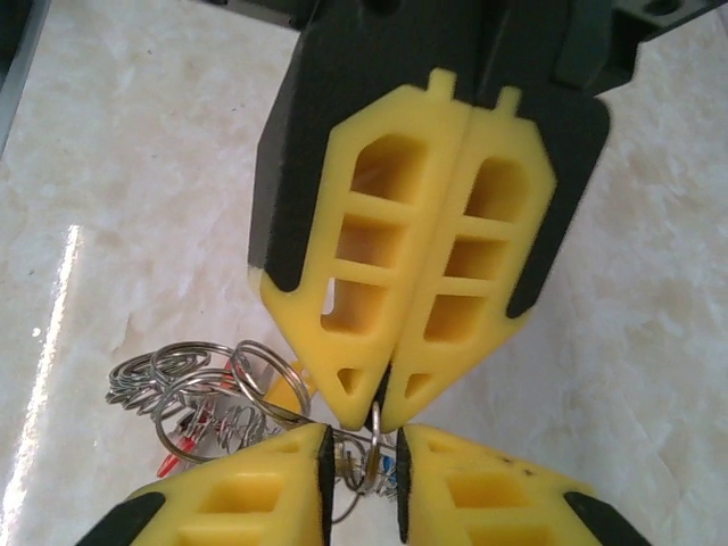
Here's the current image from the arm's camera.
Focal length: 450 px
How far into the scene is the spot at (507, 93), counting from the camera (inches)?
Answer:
It's 2.6 inches away.
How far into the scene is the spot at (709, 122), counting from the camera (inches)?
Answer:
It's 18.8 inches away.
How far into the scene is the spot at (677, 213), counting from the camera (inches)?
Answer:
It's 16.2 inches away.
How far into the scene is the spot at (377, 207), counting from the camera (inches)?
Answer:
It's 2.7 inches away.
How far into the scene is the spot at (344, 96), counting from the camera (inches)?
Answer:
It's 2.5 inches away.
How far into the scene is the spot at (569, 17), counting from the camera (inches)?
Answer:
It's 2.6 inches away.
